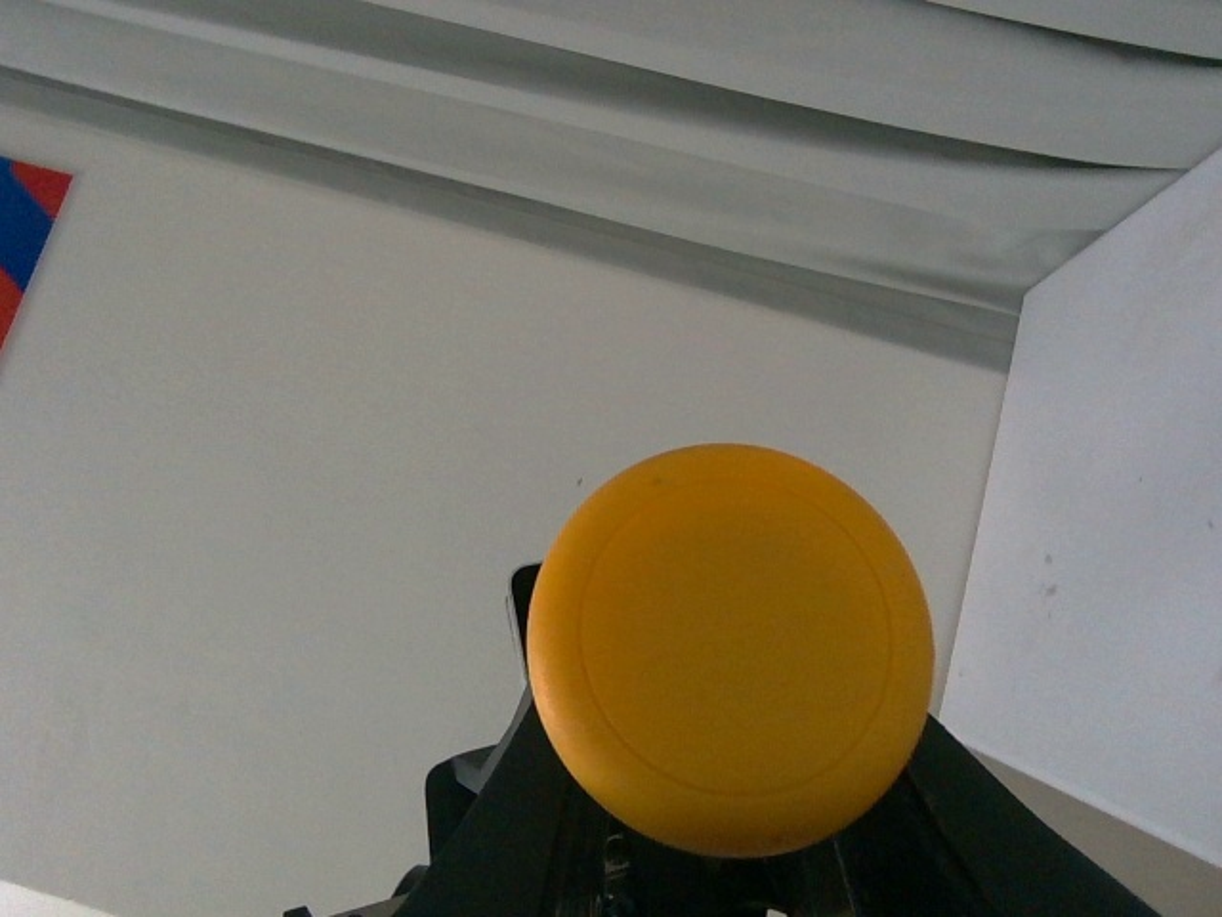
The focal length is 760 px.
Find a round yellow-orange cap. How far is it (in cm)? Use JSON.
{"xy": [732, 640], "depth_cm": 6.5}
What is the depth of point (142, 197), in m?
0.856
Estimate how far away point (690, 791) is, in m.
0.062
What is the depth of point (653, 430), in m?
0.805
